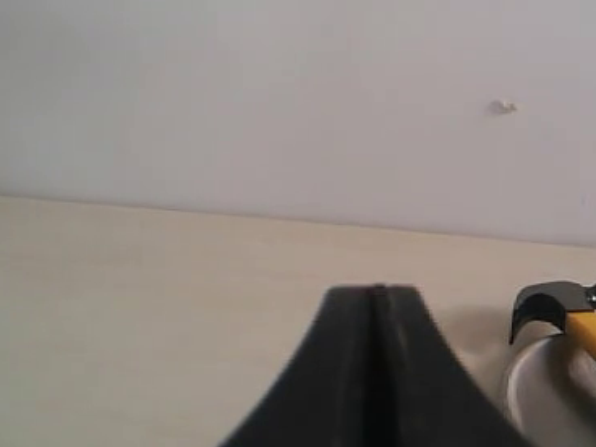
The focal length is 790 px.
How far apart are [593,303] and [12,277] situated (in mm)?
413

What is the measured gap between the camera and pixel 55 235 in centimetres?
67.3

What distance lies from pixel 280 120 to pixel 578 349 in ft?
1.000

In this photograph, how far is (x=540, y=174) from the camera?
0.689 m

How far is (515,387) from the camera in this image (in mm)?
504

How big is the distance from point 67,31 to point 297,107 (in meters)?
0.196

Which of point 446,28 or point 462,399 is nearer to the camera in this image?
point 462,399

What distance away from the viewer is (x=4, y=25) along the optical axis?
0.658 meters

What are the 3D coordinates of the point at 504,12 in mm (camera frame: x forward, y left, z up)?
(619, -166, 170)

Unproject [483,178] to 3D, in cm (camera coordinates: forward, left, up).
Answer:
(69.6, -16.4, 3.9)

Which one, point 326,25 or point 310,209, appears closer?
point 326,25

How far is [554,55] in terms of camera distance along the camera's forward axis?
24.97 inches

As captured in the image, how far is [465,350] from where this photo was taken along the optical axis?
558mm

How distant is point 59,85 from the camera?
2.232 ft

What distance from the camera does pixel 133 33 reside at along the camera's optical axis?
2.141 feet

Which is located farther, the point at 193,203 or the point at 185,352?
the point at 193,203

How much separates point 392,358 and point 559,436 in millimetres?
417

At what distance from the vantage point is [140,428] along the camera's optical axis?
0.471 meters

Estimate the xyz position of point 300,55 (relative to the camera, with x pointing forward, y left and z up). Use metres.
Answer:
(0.651, -0.001, 0.138)

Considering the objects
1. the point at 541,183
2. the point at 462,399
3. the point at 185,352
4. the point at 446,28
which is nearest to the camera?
the point at 462,399

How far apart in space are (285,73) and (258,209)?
133 millimetres

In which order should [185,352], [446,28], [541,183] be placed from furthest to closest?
[541,183], [446,28], [185,352]

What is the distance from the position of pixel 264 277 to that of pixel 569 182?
0.930 feet
